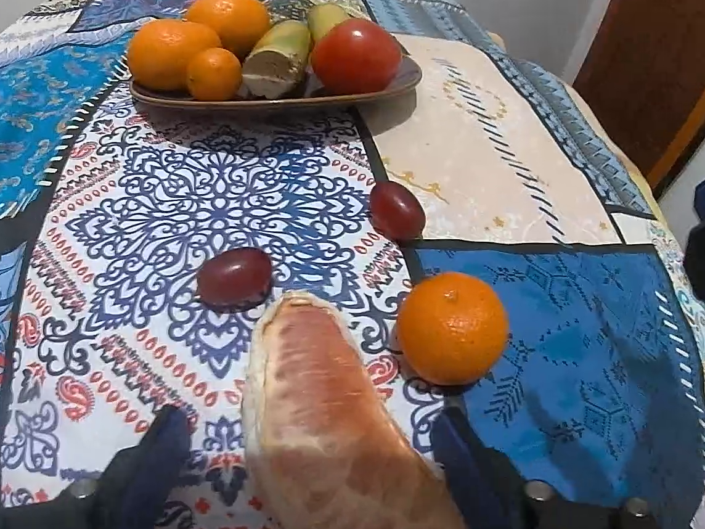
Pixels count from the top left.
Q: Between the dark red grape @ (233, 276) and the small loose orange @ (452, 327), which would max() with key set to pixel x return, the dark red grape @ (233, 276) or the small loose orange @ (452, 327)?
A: the small loose orange
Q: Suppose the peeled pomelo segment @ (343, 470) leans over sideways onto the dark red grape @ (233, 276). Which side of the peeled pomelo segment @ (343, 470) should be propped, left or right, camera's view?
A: left
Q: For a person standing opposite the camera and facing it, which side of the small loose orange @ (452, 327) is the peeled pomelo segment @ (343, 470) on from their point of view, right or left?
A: right
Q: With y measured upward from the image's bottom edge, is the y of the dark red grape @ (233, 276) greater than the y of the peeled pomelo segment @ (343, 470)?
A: yes
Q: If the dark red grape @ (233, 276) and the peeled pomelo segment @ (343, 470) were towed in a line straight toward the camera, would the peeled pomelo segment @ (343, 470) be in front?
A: yes
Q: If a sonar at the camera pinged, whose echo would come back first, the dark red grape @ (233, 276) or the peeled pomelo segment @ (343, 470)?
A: the peeled pomelo segment
